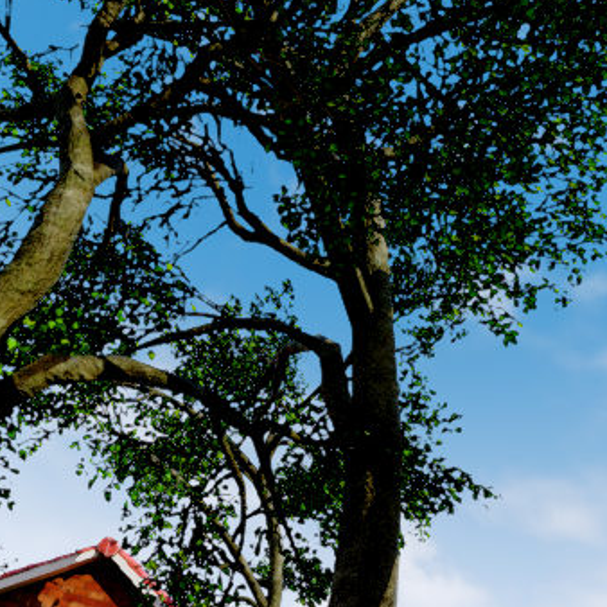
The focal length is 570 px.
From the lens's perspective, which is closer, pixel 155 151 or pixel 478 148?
pixel 155 151

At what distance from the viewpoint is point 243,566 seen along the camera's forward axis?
108 ft

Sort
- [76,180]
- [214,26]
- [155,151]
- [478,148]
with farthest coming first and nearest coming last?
[478,148] > [155,151] > [214,26] > [76,180]

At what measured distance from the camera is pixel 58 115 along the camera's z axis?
17.1ft

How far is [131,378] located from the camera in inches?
193

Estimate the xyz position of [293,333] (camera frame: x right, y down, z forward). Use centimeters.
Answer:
(-25, 48, 1092)

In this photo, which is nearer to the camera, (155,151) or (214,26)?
(214,26)

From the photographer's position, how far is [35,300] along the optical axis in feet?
12.6

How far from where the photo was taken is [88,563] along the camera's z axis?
1185 centimetres

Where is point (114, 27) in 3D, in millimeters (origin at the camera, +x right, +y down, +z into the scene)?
(-2145, -3124, 5954)

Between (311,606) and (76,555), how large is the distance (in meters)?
6.34

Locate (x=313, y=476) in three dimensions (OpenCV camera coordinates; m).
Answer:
(0.08, 2.65, 9.53)

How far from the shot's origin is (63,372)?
4.15 metres

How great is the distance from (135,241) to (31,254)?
7.36 m

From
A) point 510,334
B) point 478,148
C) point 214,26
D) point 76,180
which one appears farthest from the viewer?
point 510,334

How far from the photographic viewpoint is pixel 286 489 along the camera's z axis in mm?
10198

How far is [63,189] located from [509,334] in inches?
551

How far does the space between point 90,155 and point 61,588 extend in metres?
10.0

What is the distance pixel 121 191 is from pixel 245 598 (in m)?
33.0

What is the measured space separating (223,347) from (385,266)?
26773 mm

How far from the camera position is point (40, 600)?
11420 millimetres

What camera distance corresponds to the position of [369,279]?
1021cm
